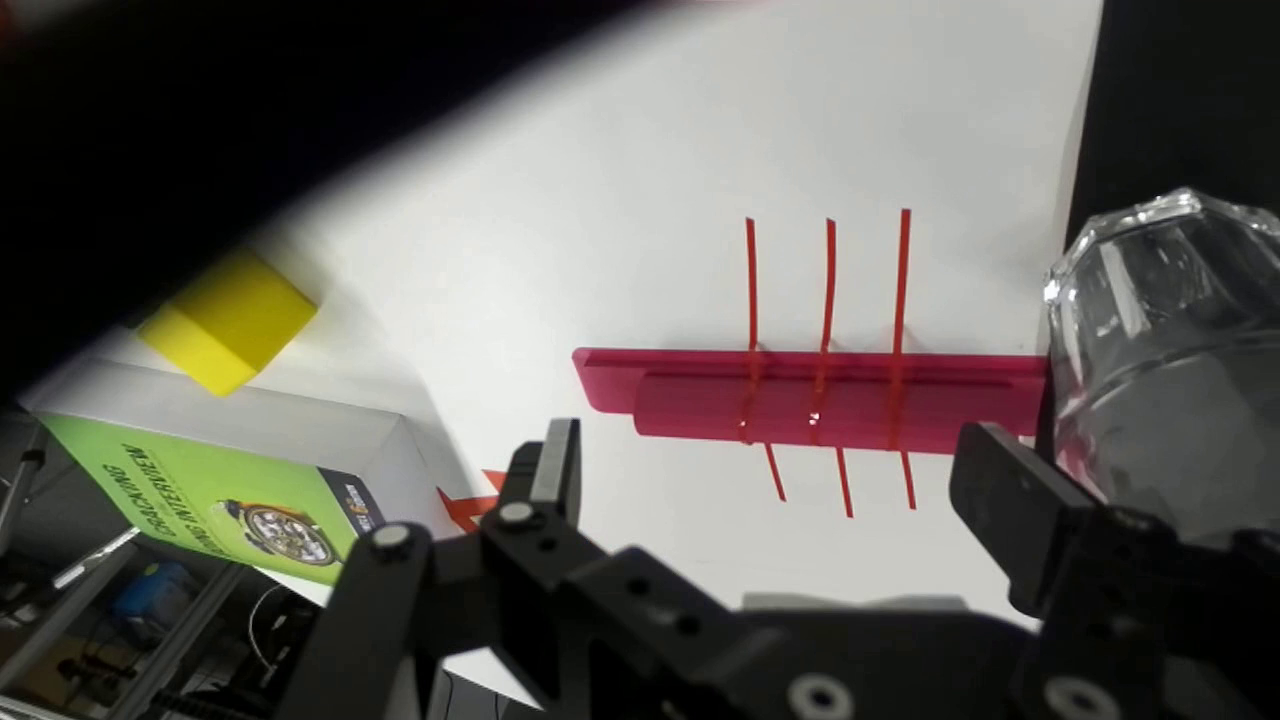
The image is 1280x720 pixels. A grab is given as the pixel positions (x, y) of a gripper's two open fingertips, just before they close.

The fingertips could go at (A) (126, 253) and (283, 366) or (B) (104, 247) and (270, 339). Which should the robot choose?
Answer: A

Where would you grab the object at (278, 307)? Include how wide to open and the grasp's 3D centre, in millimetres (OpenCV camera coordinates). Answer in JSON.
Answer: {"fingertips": [[139, 243], [287, 359]], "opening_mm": 85, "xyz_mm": [-208, -28, 345]}

